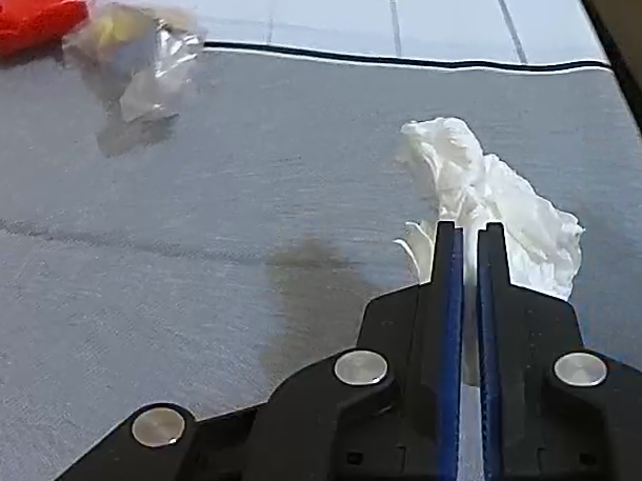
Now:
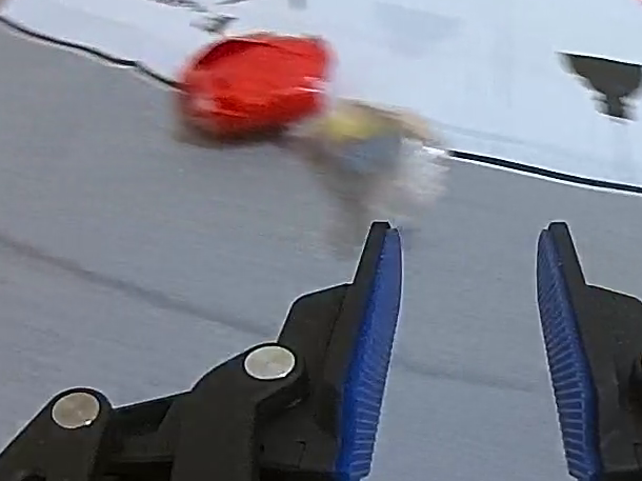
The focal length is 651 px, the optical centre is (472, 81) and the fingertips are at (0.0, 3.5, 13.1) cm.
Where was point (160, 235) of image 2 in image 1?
out of view
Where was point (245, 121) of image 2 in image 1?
[20, 39]
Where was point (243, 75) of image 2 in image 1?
out of view
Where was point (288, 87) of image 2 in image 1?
[57, 0]
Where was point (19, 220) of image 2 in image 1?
out of view
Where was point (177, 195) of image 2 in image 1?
out of view
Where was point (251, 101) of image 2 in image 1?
[22, 18]
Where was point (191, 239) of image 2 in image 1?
out of view
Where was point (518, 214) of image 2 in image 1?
[286, 96]
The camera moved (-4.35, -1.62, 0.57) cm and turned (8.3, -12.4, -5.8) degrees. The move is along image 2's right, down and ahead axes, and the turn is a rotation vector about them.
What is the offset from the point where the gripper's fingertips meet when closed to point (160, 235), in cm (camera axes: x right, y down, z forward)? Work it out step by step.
Match in image 1: out of view, so can't triangulate
Depth ≈ 22.3 cm
Right of the camera ≈ -11.9 cm
Down from the camera ≈ 5.9 cm
Offset = (right, down, depth) - fingertips = (-11.9, 5.9, 22.3) - (0.0, 3.5, 13.1) = (-11.9, 2.4, 9.2) cm
Between the fingers? no
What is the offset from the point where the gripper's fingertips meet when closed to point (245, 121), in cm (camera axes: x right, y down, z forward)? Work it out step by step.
Match in image 1: (20, 39)
Lens distortion: too large to triangulate
Depth ≈ 26.5 cm
Right of the camera ≈ -9.6 cm
Down from the camera ≈ 1.7 cm
Offset = (right, down, depth) - fingertips = (-9.6, 1.7, 26.5) - (0.0, 3.5, 13.1) = (-9.6, -1.8, 13.4) cm
Between the fingers? no
